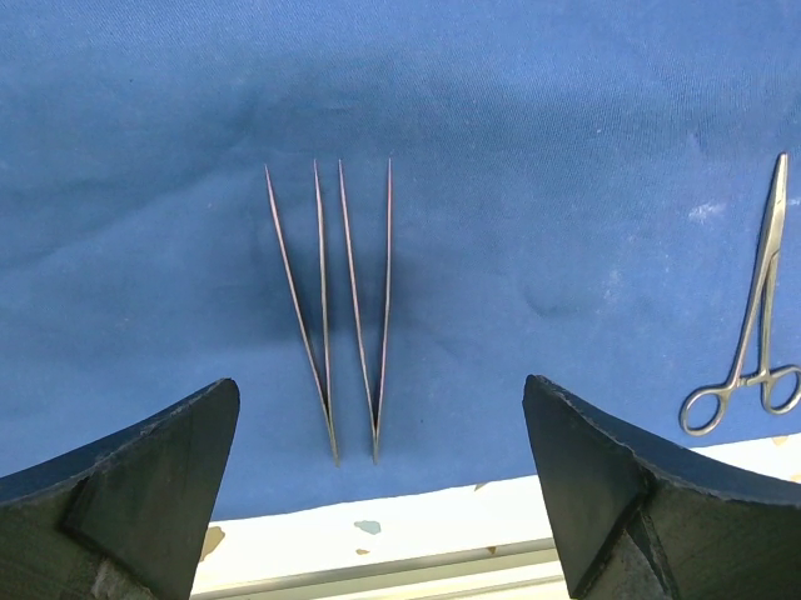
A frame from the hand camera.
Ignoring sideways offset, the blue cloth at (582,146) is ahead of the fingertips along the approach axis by 8 cm.
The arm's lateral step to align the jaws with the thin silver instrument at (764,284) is 17 cm right.
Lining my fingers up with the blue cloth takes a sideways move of 7 cm right.
